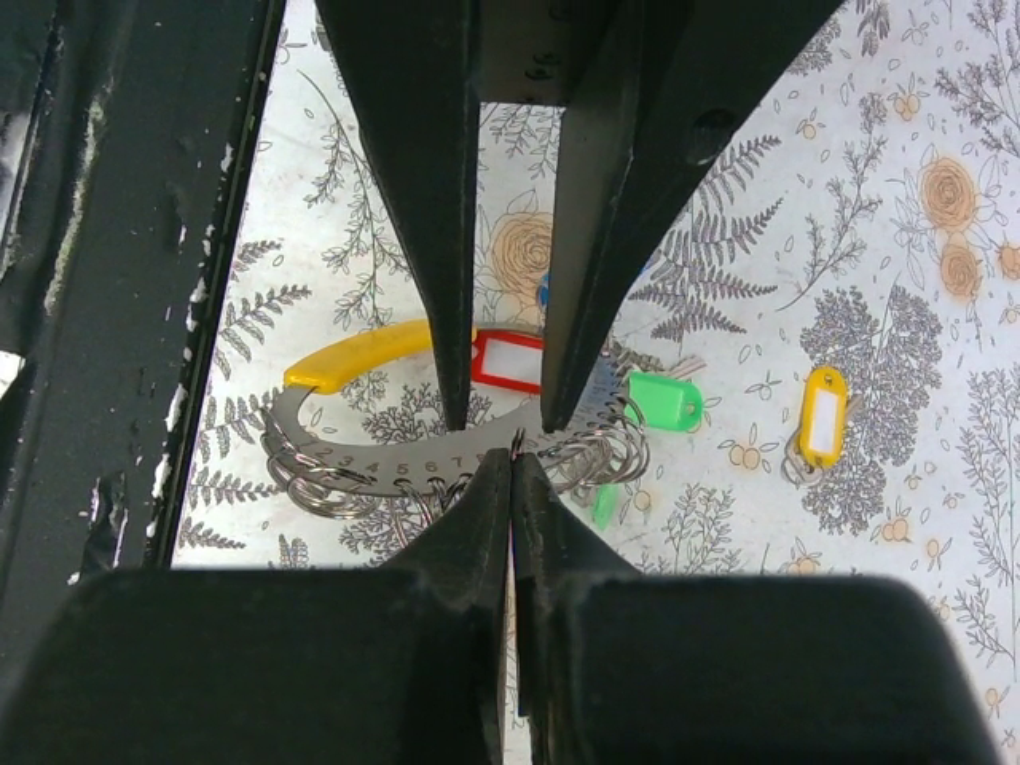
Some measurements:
Suppose the image is cut in two down the middle and only the right piece is saved. Is the yellow-tagged key at (824, 418) in the saved piece? -> yes
In which direction, rightward or leftward from the camera, would a sideways sweep of the red tag at (507, 359) bring it into contact with the green-tagged key at (665, 400)? -> rightward
To find the red tag at (507, 359) in the image after spotting the green-tagged key at (665, 400), should I look right or left? -> left
